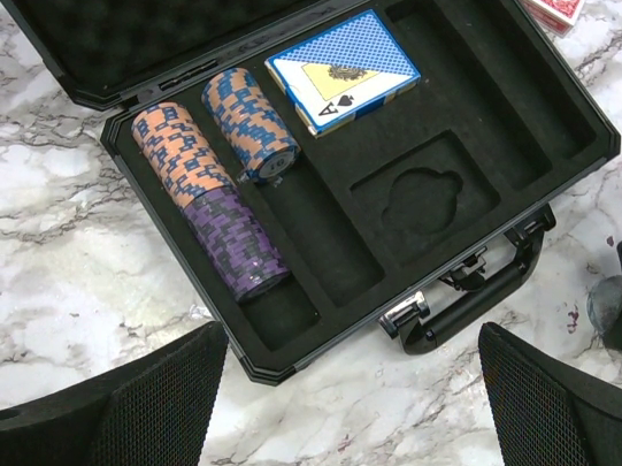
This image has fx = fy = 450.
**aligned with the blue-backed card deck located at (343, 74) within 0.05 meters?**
yep

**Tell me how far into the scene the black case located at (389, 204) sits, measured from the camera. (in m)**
0.33 meters

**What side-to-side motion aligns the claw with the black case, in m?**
0.02 meters right

